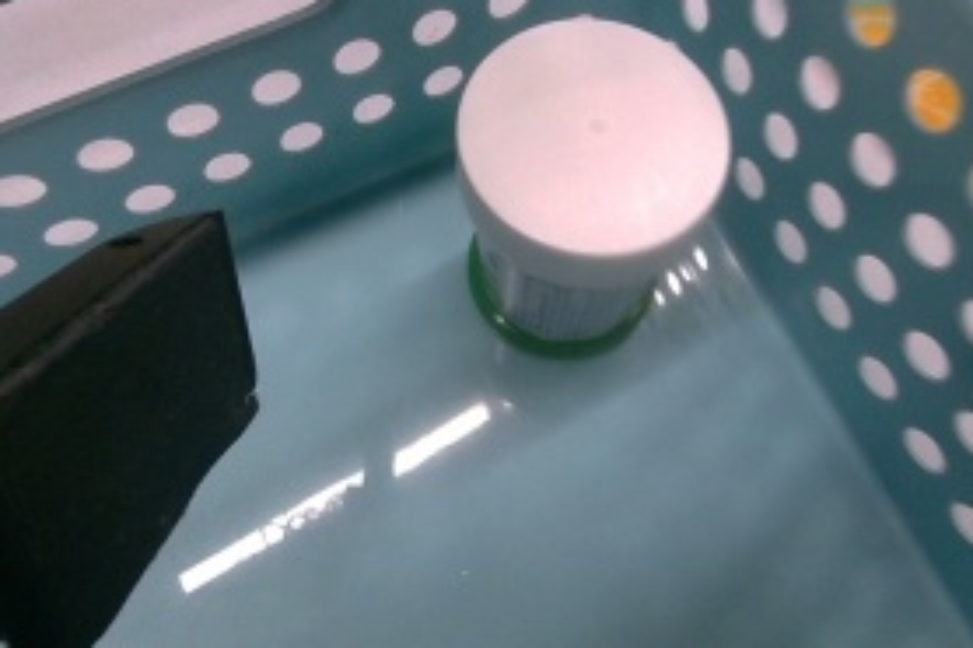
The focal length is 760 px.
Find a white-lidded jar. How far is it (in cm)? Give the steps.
Position in the image: (593, 127)
Edge pixels: (465, 196), (726, 172)
Apparent span = √((726 - 465)² + (196 - 172)²) = 262 px
Real span ≈ 3.8 cm
Depth = focal length · real span / apparent span = 760 · 3.8 / 262 = 11.0 cm
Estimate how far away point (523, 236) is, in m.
0.107
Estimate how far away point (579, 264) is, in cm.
10.9
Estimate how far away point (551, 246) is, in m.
0.107
